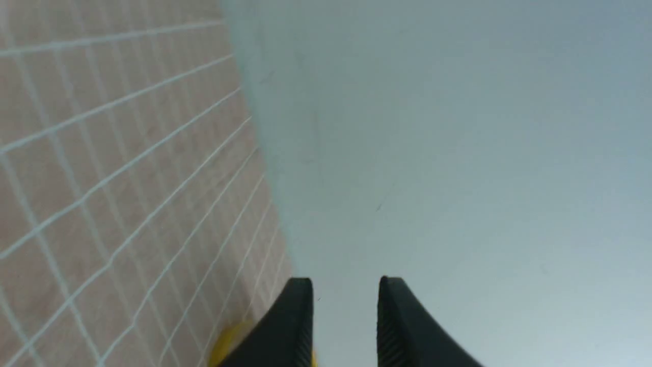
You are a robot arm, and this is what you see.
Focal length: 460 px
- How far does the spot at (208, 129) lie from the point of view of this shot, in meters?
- 0.559 m
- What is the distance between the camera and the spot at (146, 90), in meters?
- 0.425 m
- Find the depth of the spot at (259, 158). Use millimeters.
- 760 mm
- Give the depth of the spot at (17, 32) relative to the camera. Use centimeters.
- 27.5 cm
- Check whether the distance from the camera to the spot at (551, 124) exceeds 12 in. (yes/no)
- yes
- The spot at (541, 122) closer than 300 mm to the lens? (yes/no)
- no
